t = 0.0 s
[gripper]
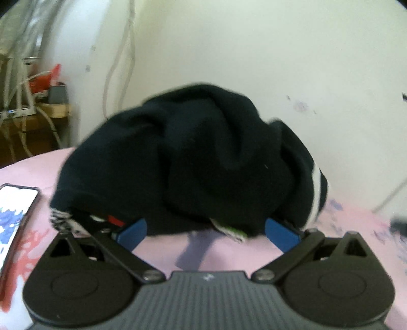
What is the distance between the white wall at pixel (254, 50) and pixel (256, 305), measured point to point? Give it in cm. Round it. 48 cm or so.
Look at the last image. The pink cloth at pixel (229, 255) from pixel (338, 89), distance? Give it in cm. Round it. They're about 46 cm apart.
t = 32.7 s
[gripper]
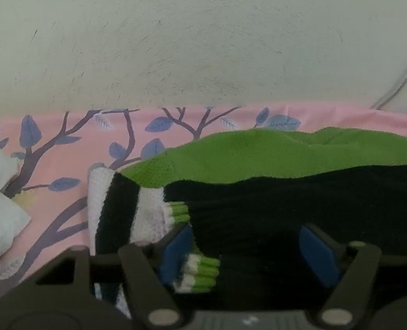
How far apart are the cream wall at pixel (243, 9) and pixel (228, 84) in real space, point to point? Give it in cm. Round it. It's about 8 cm.
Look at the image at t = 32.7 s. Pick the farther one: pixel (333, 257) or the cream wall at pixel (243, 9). That would be the cream wall at pixel (243, 9).
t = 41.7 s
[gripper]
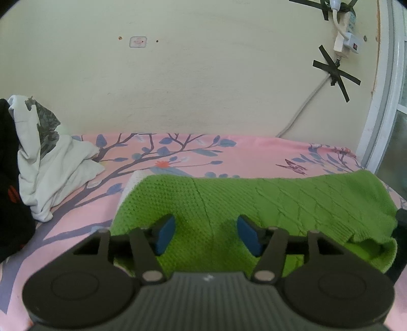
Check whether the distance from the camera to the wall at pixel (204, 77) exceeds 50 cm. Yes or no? no
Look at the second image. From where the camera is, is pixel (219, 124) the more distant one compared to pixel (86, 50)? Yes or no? yes
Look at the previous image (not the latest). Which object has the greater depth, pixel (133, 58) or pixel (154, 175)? It's pixel (133, 58).
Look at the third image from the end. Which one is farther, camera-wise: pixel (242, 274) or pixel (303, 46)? Pixel (303, 46), it's more distant.
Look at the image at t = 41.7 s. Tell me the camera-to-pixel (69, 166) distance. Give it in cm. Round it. About 22 cm.
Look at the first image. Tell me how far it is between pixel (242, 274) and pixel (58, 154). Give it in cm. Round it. Somewhere around 43 cm.
